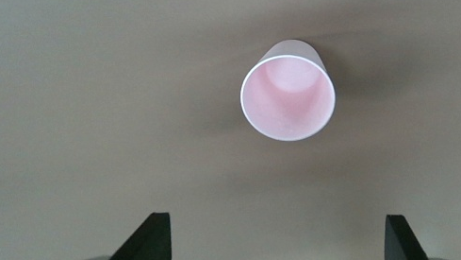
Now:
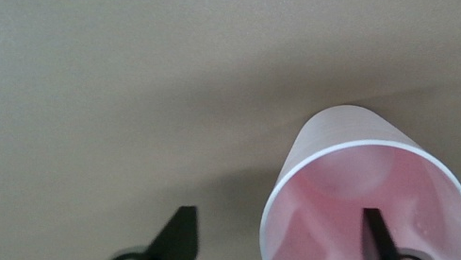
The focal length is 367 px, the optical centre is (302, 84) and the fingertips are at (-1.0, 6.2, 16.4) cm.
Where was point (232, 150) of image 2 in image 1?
[229, 61]
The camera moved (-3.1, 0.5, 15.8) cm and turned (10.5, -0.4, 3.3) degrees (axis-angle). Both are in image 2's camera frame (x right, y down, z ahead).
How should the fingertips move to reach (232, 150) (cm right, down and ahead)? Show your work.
In image 1: (229, 61)
Lens distortion: small, but the shift is too small to rely on once the turn is undone
Estimated depth ≈ 21.0 cm
Right of the camera = (x − centre x) × depth ÷ focal length = (232 − 302) × 21.0 ÷ 367 = -4.0 cm
Down from the camera = (y − centre y) × depth ÷ focal length = (150 − 84) × 21.0 ÷ 367 = 3.8 cm
From the fingertips = (right, down, depth) − fingertips = (-4.0, 3.8, 21.0) − (-1.0, 6.2, 16.4) = (-3.0, -2.4, 4.6) cm
Between the fingers? no
